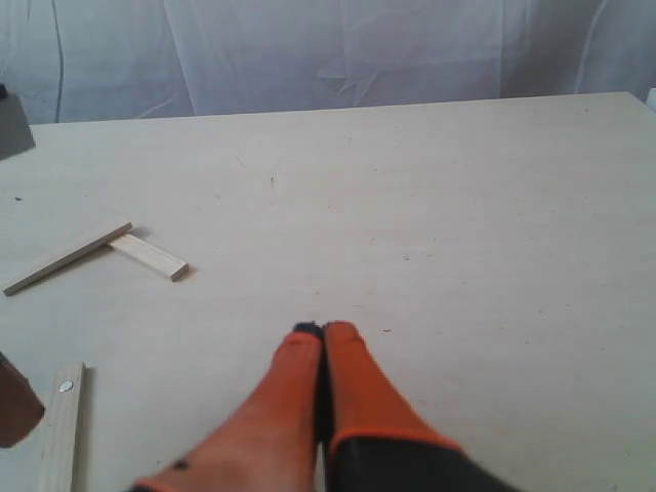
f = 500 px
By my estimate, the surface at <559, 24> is 68 cm from the camera.
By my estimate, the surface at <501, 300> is 36 cm from the camera.
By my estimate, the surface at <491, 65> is 72 cm from the camera.
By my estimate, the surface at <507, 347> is 33 cm from the camera.
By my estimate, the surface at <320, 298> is 38 cm from the camera.
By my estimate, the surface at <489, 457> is 27 cm from the camera.
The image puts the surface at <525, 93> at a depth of 74 cm.
